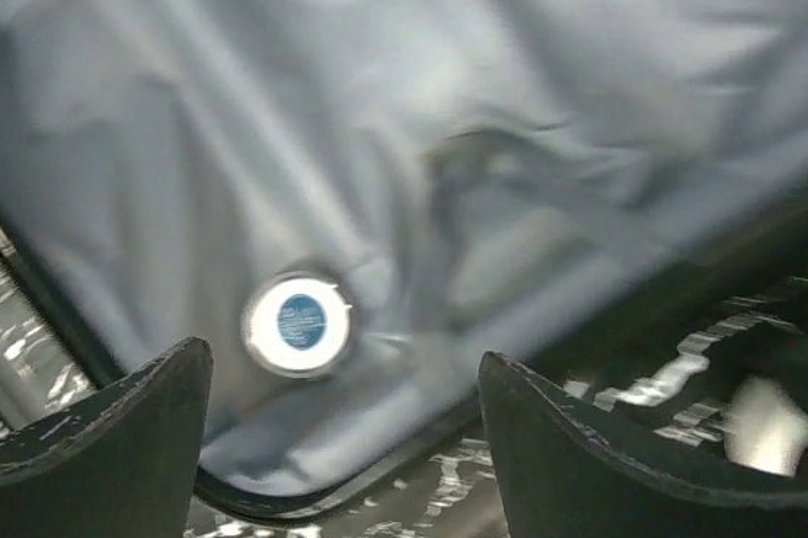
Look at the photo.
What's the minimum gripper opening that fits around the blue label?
around 28 mm

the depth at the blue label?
around 344 mm

